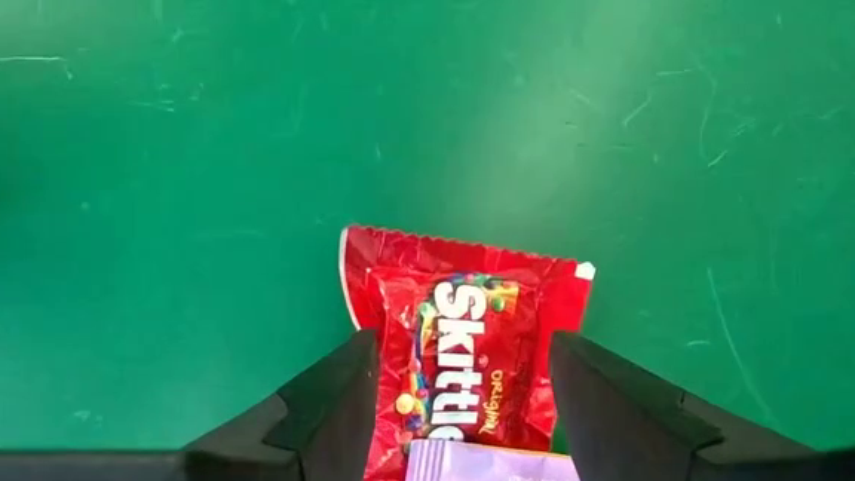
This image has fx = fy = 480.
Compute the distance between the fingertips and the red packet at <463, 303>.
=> The straight-line distance between the gripper tips and the red packet at <463, 303> is 2.4 cm.
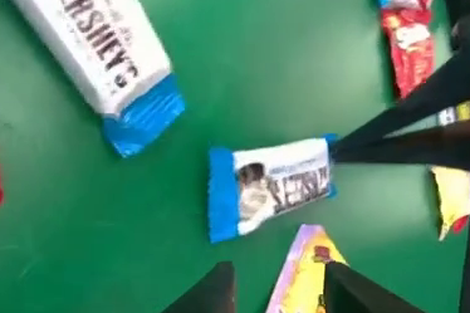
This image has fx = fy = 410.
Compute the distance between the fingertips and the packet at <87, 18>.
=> The straight-line distance between the gripper tips and the packet at <87, 18> is 8.6 cm.
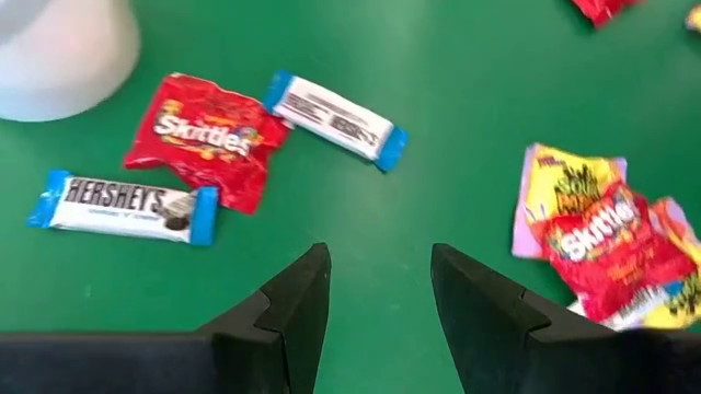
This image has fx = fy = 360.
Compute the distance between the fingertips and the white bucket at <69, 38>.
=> The straight-line distance between the gripper tips and the white bucket at <69, 38> is 18.5 cm.
